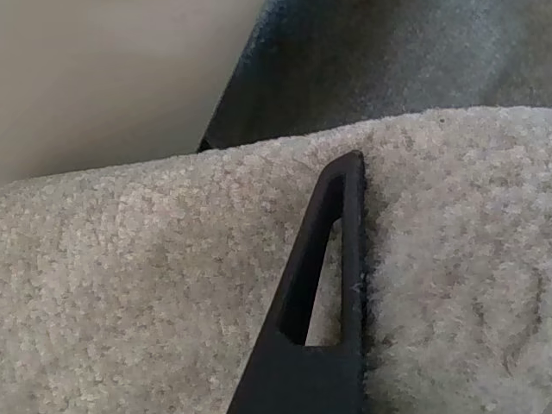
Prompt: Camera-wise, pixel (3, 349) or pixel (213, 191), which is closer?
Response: pixel (213, 191)

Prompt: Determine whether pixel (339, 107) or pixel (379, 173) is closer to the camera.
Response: pixel (379, 173)

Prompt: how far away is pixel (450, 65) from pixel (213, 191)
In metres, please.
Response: 0.291

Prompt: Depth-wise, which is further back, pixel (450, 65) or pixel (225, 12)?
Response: pixel (450, 65)

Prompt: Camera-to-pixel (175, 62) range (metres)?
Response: 0.283

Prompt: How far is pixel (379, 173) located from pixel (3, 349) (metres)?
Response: 0.141

